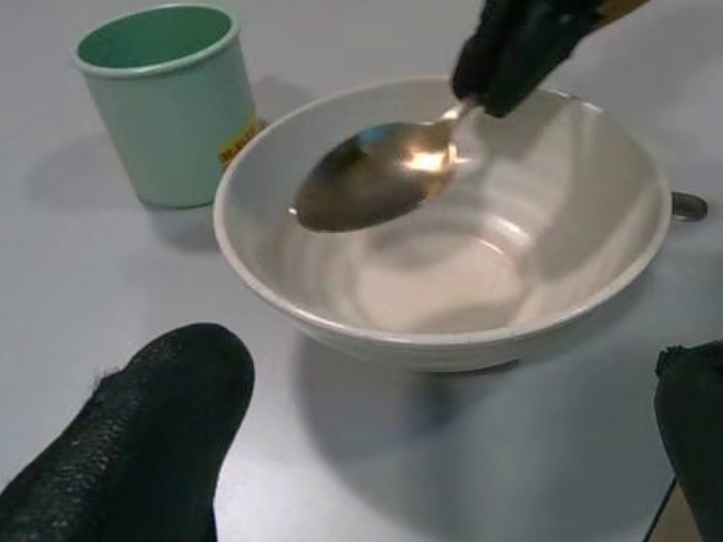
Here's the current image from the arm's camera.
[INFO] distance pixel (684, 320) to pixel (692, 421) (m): 0.205
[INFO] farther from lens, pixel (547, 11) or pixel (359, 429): pixel (359, 429)
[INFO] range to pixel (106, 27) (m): 0.318
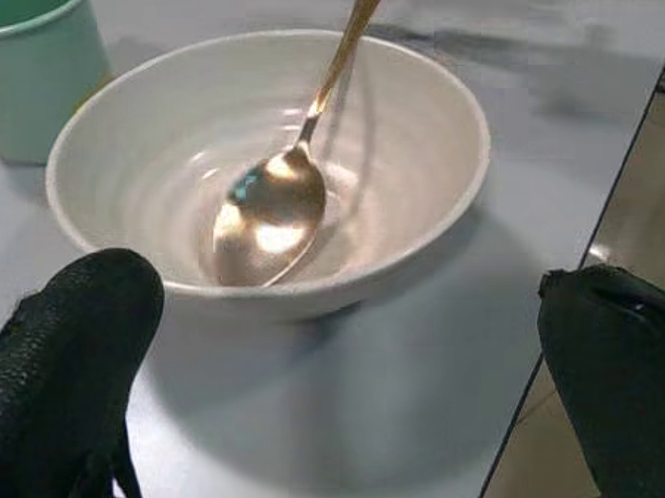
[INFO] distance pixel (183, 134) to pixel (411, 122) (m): 0.101
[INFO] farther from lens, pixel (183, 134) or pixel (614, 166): pixel (614, 166)
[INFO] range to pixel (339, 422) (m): 0.219
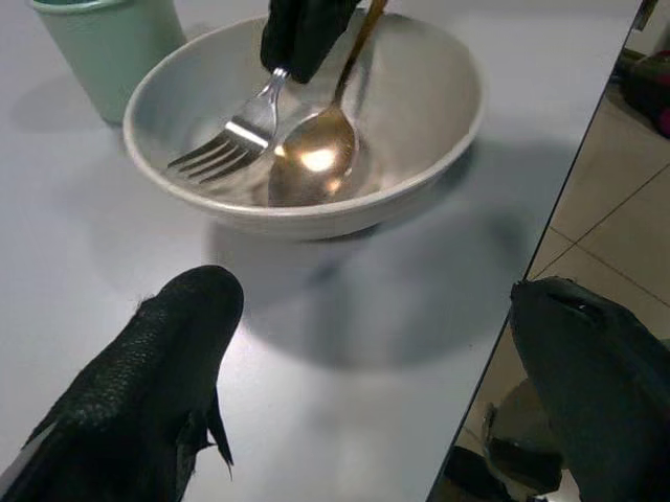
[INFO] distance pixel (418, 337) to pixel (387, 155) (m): 0.105
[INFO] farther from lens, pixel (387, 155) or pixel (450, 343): pixel (387, 155)
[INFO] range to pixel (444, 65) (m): 0.216
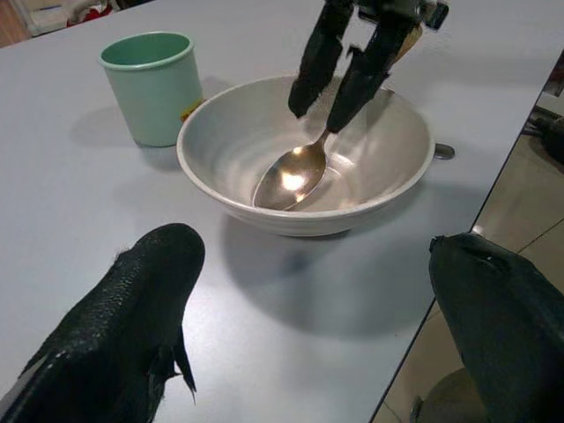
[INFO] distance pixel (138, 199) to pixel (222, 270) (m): 0.106
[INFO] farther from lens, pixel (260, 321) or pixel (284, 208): pixel (284, 208)
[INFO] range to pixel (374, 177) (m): 0.260
